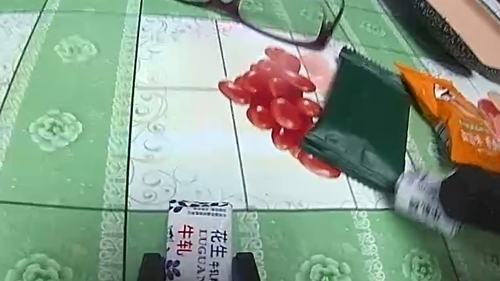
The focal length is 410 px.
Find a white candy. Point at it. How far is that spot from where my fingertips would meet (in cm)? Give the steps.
Where the fingertips would meet: pixel (197, 265), depth ≈ 13.1 cm
White candy: pixel (197, 259), depth ≈ 12.0 cm
Ahead = object depth - fingertip depth = 12.0 - 13.1 = -1.1 cm
Right of the fingertips ≈ 0.0 cm
Down from the fingertips ≈ -0.5 cm
Distance = √(ahead² + right² + down²) = √((-1.1)² + 0.0² + (-0.5)²) = 1.2 cm
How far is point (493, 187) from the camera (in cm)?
11.5
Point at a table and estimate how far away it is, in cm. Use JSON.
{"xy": [41, 123], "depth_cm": 17.2}
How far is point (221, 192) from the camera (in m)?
0.164
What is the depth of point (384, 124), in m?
0.198
